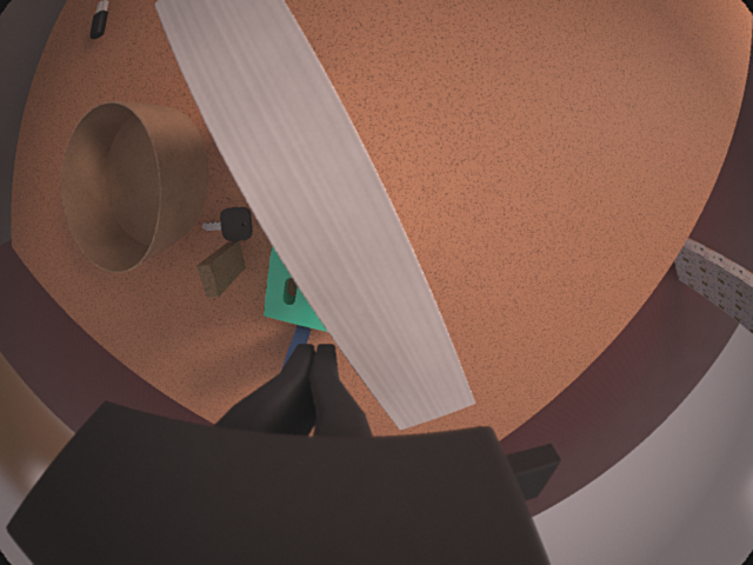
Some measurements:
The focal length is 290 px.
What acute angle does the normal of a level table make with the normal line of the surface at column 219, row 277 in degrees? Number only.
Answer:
89
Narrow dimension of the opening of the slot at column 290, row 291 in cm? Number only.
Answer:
1.0
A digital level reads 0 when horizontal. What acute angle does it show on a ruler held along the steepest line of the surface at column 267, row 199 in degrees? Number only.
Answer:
0
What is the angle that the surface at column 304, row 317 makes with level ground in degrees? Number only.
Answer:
0
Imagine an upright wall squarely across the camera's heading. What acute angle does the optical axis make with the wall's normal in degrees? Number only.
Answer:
64
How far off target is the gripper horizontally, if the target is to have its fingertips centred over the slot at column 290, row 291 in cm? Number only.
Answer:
5.4
